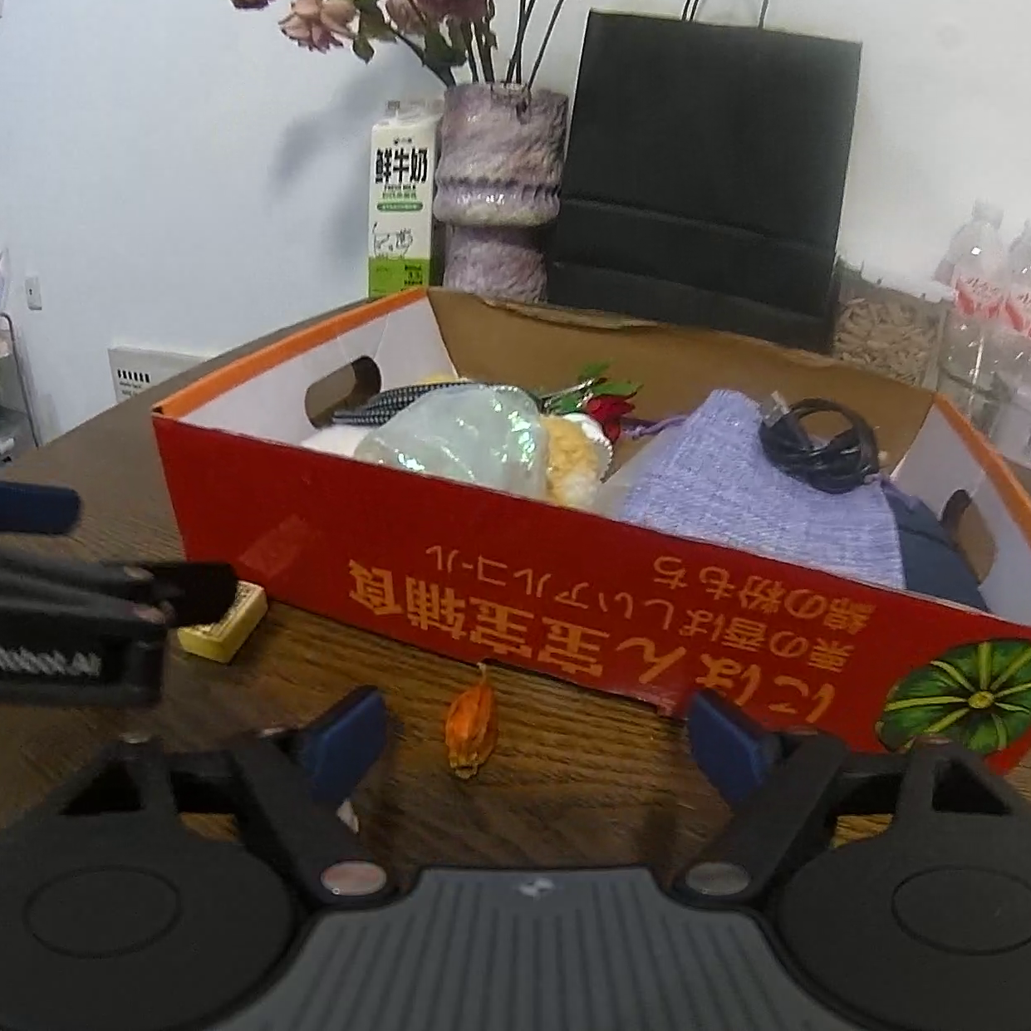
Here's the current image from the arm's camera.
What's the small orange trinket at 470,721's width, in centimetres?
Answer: 1.5 centimetres
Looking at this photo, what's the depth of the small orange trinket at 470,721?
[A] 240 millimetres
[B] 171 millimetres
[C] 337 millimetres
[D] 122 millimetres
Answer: B
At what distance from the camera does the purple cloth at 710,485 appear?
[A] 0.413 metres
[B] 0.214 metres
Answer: B
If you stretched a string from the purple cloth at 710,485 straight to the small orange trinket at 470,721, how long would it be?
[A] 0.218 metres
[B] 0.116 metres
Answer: B
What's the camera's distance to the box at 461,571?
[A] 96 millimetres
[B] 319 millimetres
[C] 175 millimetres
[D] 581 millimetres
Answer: C
